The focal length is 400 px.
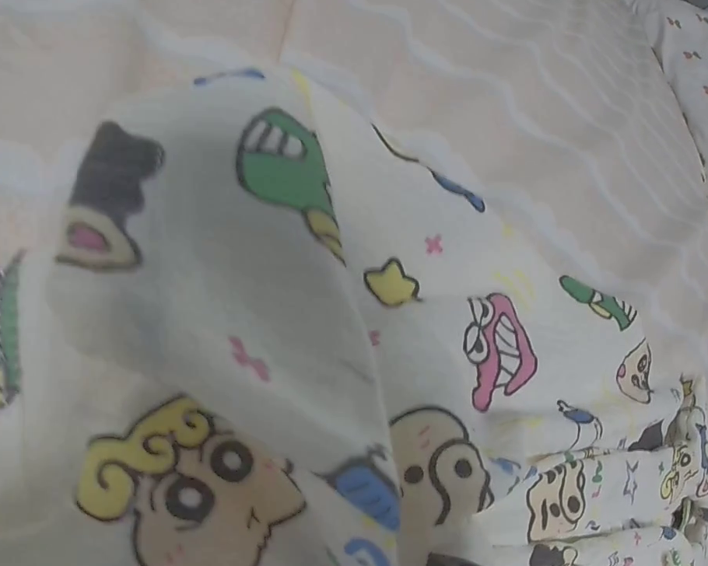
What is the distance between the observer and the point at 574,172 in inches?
10.30

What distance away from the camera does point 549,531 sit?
0.146 m

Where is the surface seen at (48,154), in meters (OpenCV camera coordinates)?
(-0.085, -0.042, 0.096)

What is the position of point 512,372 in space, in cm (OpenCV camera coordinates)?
(6.3, 3.3, 15.7)

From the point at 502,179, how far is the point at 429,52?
78 mm

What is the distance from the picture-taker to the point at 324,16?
17.8 centimetres

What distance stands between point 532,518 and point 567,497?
0.028 metres

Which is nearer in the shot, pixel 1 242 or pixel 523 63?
pixel 1 242

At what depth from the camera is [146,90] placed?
0.386ft

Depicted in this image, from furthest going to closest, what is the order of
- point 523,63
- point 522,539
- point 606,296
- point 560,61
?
point 560,61 > point 523,63 > point 606,296 > point 522,539

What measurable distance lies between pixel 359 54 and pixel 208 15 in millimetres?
67

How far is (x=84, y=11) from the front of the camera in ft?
0.384

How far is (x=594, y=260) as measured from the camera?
24.2 centimetres

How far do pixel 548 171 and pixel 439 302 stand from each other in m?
0.146

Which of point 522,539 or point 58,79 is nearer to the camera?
point 58,79

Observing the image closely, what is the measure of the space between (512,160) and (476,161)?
3.4 cm

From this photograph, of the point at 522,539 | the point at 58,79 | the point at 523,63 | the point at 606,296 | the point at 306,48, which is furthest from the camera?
the point at 523,63

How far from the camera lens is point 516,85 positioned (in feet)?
0.845

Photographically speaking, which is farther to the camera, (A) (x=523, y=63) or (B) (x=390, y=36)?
(A) (x=523, y=63)

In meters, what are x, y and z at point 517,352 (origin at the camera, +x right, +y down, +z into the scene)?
(0.067, 0.026, 0.163)

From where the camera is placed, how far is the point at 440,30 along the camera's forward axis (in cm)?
23.1

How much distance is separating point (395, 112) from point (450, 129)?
0.032m

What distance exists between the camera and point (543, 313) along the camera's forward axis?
0.619 ft
